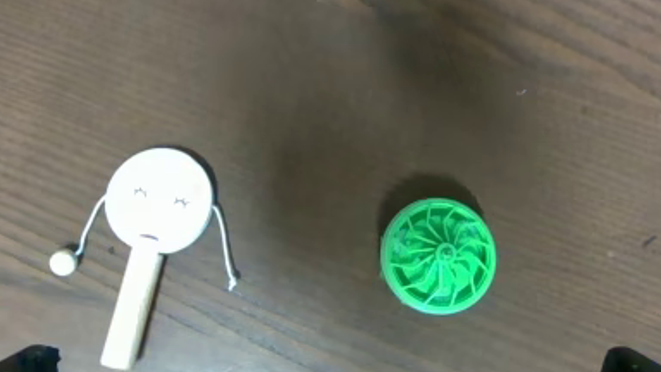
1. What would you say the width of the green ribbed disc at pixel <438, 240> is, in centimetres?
5.1 cm
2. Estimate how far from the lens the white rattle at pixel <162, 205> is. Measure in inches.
10.4 in
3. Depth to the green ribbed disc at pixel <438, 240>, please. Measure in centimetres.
24.8 cm
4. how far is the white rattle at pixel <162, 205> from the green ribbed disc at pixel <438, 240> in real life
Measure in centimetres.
12.9 cm
